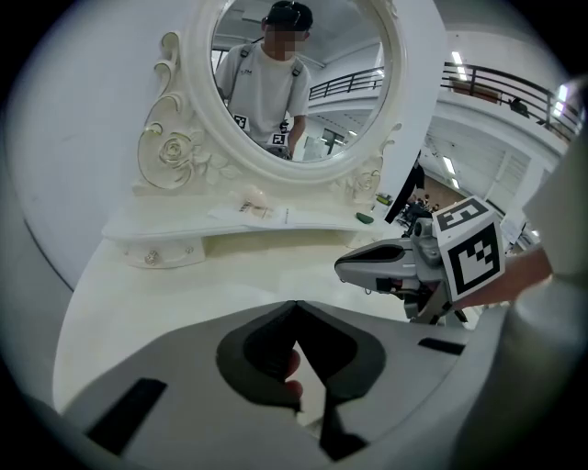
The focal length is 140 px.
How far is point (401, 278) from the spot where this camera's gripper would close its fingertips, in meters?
0.104

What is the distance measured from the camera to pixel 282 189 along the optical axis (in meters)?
0.329

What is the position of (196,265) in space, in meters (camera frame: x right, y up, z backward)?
(-0.188, -0.062, -0.231)

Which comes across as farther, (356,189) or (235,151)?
(356,189)

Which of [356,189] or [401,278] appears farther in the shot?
[356,189]

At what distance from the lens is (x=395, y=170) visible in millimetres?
455

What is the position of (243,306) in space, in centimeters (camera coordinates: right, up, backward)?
(-8.1, -11.7, -20.2)

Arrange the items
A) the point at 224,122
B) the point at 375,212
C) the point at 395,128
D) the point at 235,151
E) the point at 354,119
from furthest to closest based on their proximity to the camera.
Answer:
the point at 354,119, the point at 375,212, the point at 395,128, the point at 235,151, the point at 224,122

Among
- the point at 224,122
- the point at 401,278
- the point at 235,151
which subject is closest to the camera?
the point at 401,278

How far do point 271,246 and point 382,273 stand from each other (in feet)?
0.830

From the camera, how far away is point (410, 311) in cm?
13.2

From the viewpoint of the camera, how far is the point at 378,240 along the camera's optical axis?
1.406 feet

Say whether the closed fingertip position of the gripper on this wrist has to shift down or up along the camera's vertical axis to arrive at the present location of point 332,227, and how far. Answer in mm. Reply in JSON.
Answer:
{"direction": "up", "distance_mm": 69}

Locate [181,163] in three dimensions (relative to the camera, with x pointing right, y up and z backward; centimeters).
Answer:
(-21.0, 13.1, -20.0)

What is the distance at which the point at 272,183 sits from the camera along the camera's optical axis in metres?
0.307

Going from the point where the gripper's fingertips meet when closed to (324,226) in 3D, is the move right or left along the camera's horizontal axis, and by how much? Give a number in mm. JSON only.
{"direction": "right", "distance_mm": 60}

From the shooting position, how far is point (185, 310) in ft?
0.534

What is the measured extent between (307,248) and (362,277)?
0.723 feet

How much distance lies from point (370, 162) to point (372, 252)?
33.6 centimetres

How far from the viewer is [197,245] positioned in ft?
0.706

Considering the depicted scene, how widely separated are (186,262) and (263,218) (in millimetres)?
168

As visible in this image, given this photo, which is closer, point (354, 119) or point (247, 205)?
point (247, 205)

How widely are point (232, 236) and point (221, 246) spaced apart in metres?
0.043

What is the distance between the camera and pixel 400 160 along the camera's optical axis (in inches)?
17.10

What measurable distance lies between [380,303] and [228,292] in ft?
1.057

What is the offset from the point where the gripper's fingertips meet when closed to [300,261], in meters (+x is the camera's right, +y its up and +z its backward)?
(0.008, -0.011, -0.210)

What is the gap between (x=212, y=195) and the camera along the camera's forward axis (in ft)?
0.886
